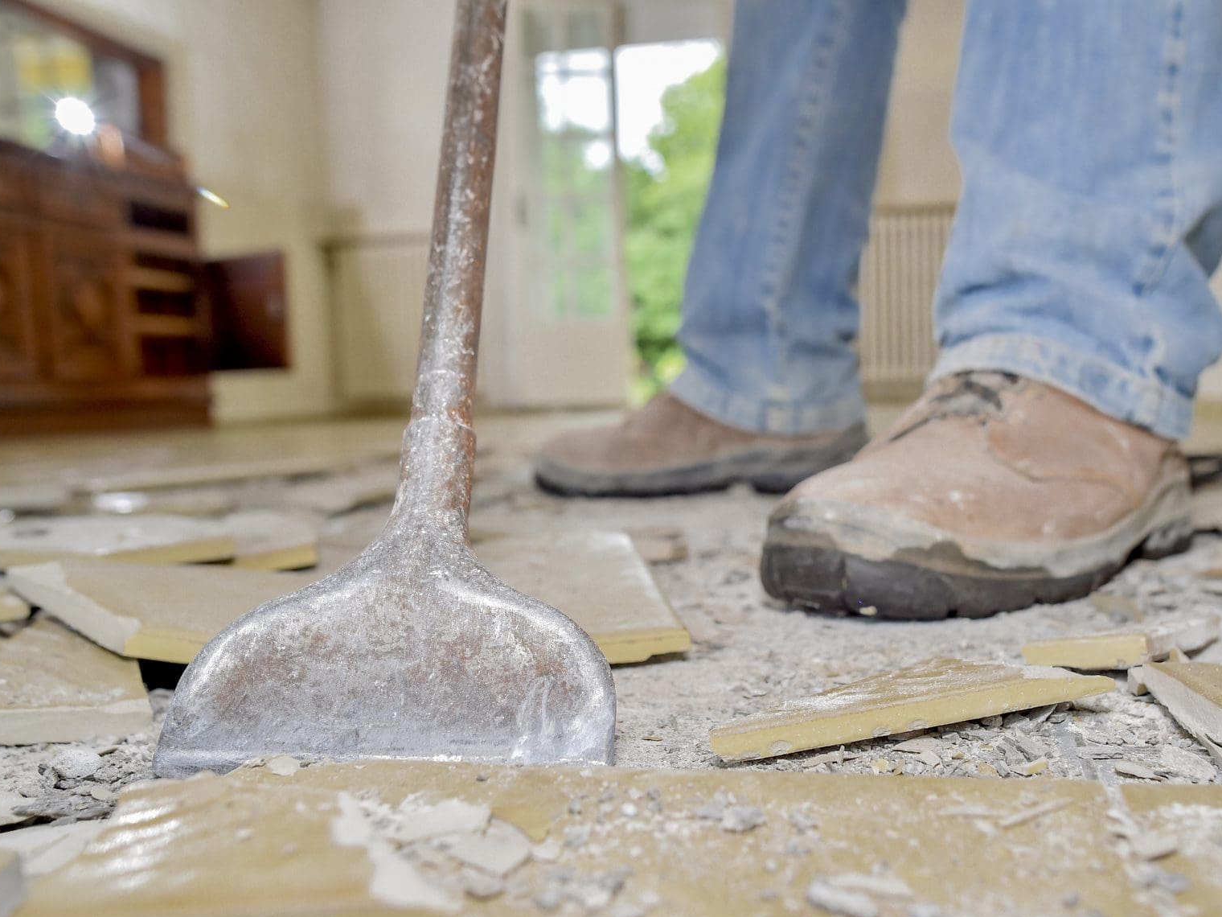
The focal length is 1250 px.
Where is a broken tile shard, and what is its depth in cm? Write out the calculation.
Location: (235, 878)
Edge pixels: (34, 885), (451, 900)
Size in the image = sqrt((451 - 34)**2 + (900 - 885)**2) = 417 px
Actual size ~ 13.1 cm
Depth = focal length * actual size / size in the image = 1250 * 13.1 / 417 = 39.3 cm
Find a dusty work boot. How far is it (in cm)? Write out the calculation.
Location: (978, 508)
Edge pixels: (761, 554), (1184, 465)
Size in the image = sqrt((1184 - 761)**2 + (554 - 465)**2) = 432 px
Actual size ~ 25.9 cm
Depth = focal length * actual size / size in the image = 1250 * 25.9 / 432 = 74.9 cm
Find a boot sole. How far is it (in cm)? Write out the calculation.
Location: (941, 584)
Edge pixels: (764, 587), (1187, 547)
Size in the image = sqrt((1187 - 764)**2 + (587 - 547)**2) = 425 px
Actual size ~ 24.4 cm
Depth = focal length * actual size / size in the image = 1250 * 24.4 / 425 = 71.8 cm
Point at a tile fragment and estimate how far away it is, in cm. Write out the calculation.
Location: (897, 704)
Edge pixels: (709, 738), (1107, 680)
Size in the image = sqrt((1107 - 709)**2 + (738 - 680)**2) = 402 px
Actual size ~ 17.4 cm
Depth = focal length * actual size / size in the image = 1250 * 17.4 / 402 = 54.1 cm
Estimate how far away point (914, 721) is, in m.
0.532
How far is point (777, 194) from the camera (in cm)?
113.0
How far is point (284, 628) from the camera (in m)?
0.522
